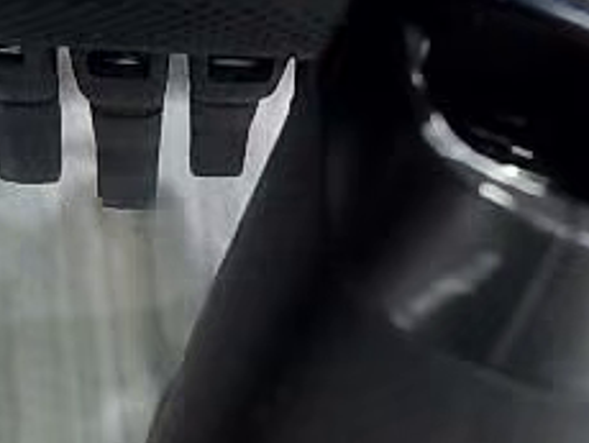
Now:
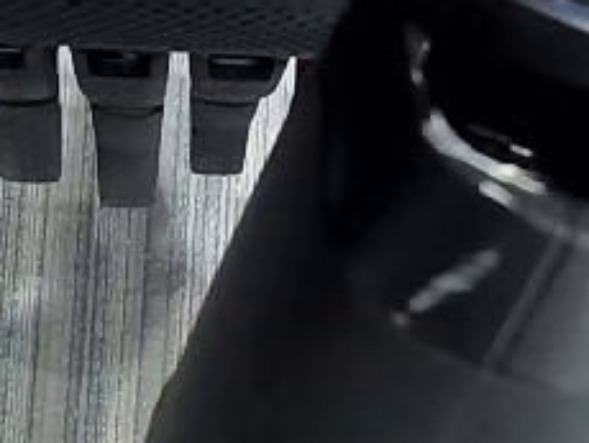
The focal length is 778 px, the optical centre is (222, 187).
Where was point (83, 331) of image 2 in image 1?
hidden
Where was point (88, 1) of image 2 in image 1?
on the gripper
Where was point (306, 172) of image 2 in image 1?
on the gripper
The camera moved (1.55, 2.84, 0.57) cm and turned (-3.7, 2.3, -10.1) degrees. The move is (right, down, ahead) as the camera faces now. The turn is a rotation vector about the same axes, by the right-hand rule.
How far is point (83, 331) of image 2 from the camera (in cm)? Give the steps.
In image 1: hidden, so can't triangulate
Depth by eye: about 55.9 cm
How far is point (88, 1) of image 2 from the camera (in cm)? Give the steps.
In image 1: it moves with the camera, so can't triangulate
Depth by eye: about 7.7 cm
